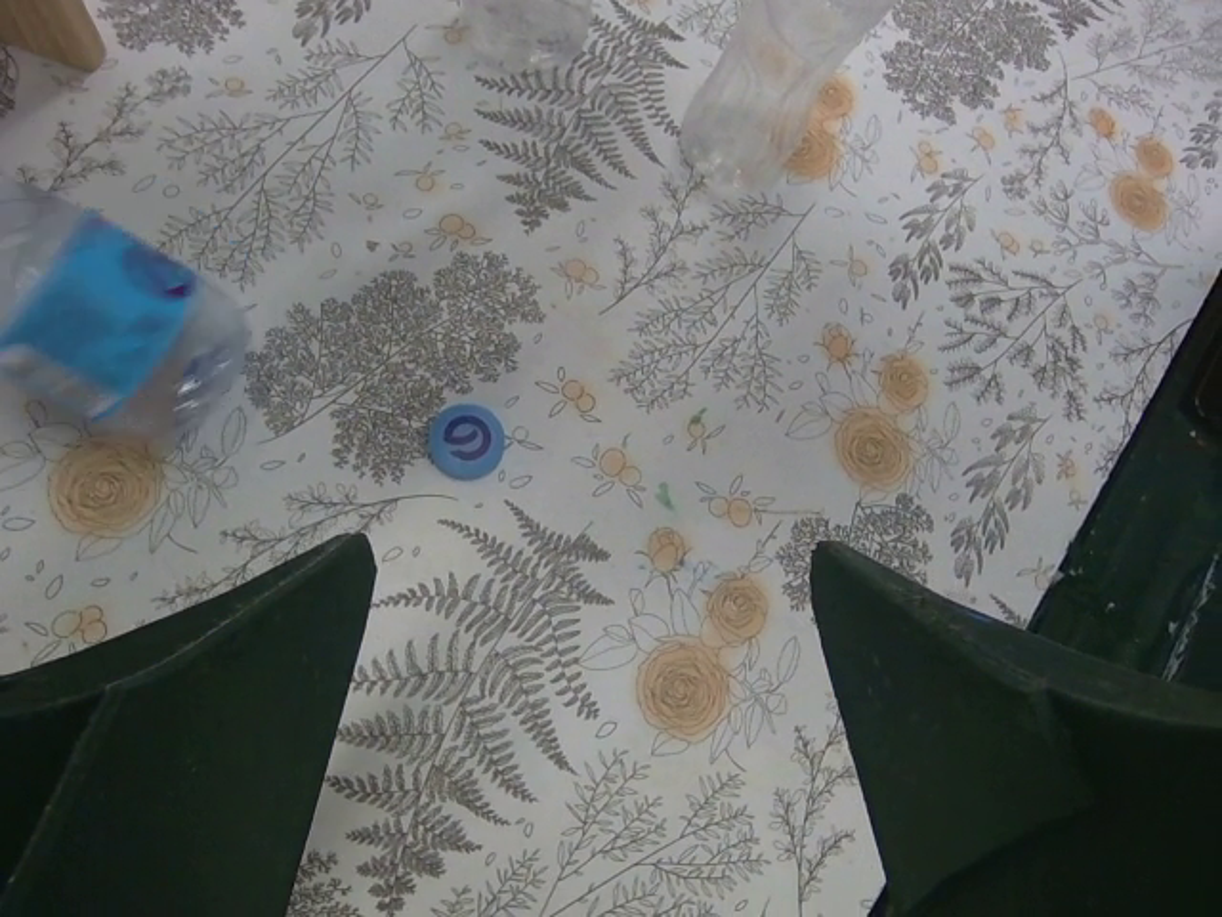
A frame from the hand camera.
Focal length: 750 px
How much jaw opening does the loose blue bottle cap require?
Something like 1.2 inches.
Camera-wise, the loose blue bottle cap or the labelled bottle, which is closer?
That would be the labelled bottle.
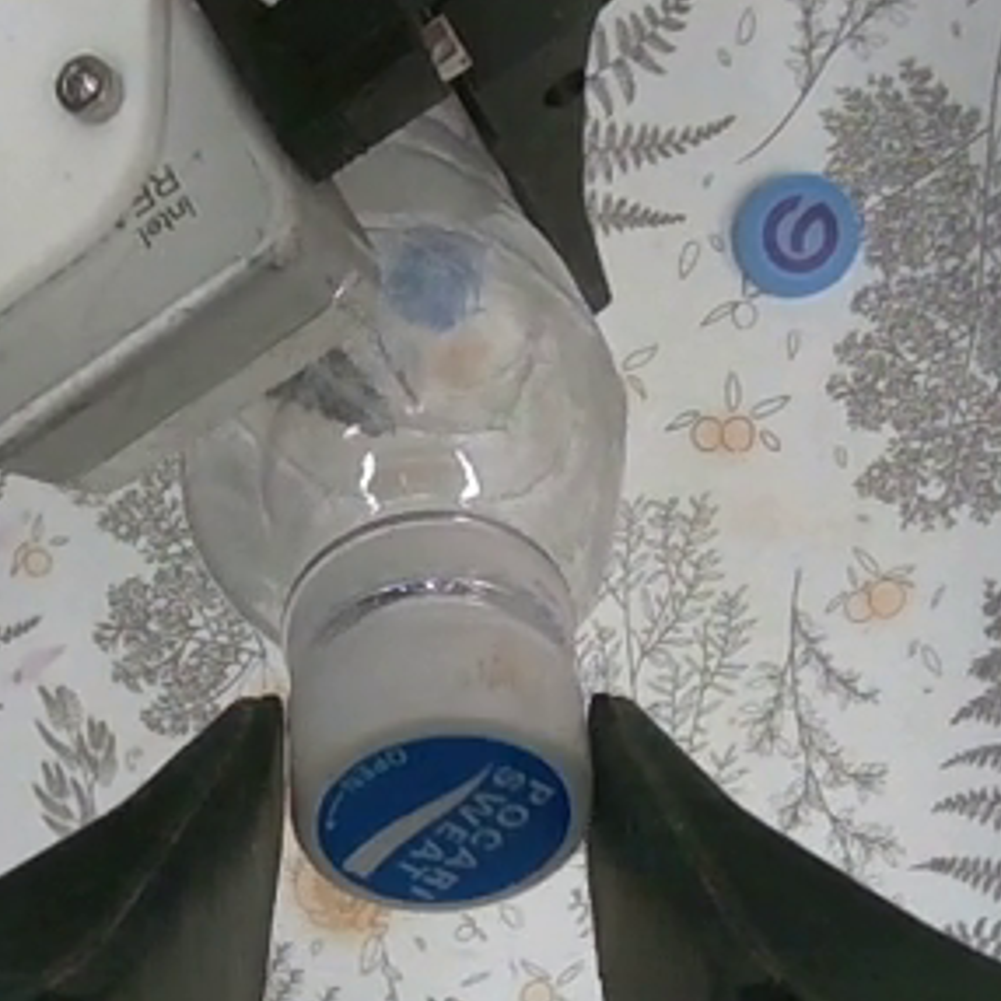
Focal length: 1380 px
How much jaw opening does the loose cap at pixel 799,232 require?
Something like 1.2 inches.
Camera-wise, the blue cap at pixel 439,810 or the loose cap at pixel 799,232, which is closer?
That would be the blue cap.
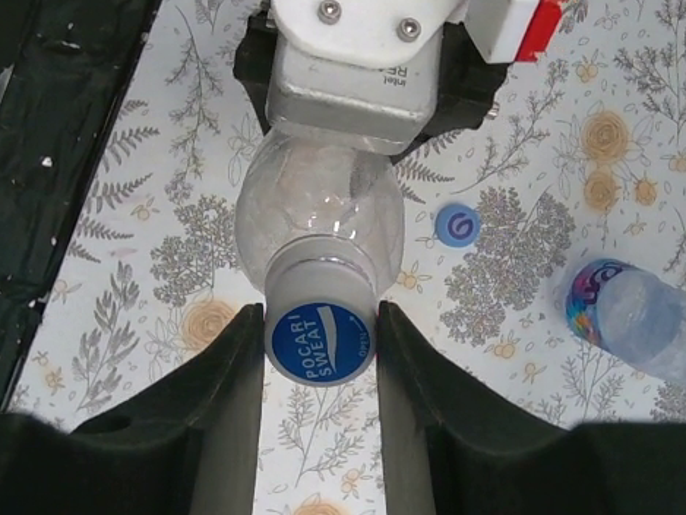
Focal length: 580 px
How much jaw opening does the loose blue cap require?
Something like 1.3 inches.
